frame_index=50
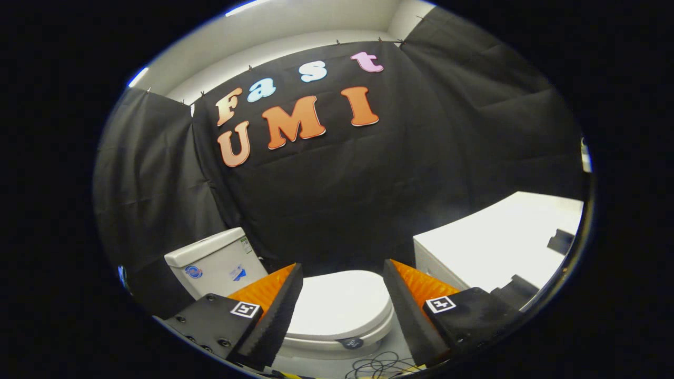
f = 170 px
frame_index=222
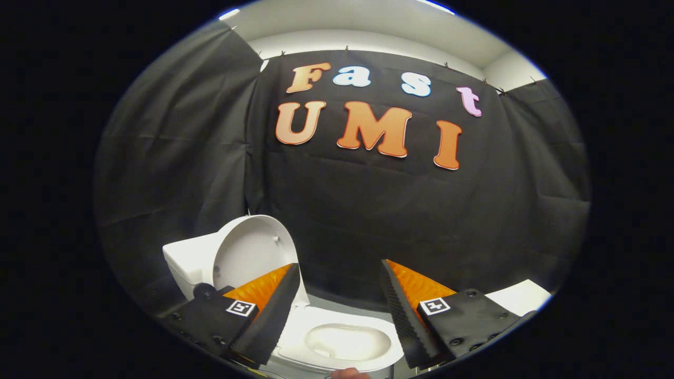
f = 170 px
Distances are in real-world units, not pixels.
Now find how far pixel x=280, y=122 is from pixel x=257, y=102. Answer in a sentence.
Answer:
The real-world distance between pixel x=257, y=102 and pixel x=280, y=122 is approximately 0.428 m.
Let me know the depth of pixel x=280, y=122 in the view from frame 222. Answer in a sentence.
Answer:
From the look of it, pixel x=280, y=122 in the view from frame 222 is 1.134 m from the camera.
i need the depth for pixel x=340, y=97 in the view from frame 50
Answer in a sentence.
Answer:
Pixel x=340, y=97 in the view from frame 50 is at a depth of 0.729 m.
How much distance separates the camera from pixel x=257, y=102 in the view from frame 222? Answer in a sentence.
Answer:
The distance from the camera to pixel x=257, y=102 in the view from frame 222 is 1.172 m.
